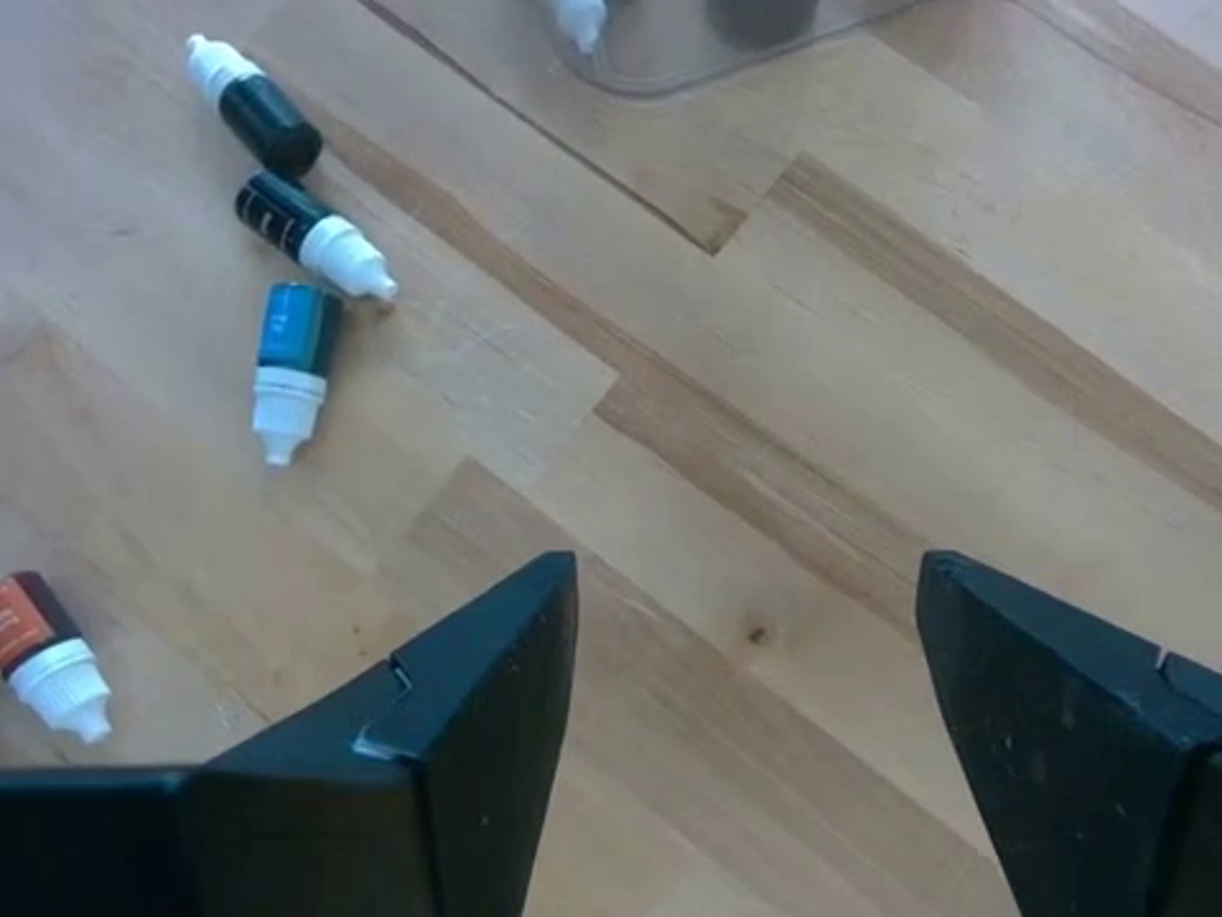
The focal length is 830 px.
the white cap near (x=288, y=390) depth value	22 centimetres
true length of the white cap near (x=288, y=390)	3 centimetres
3D dist the white cap near (x=288, y=390) to the dark bottle near (x=266, y=118)	8 centimetres
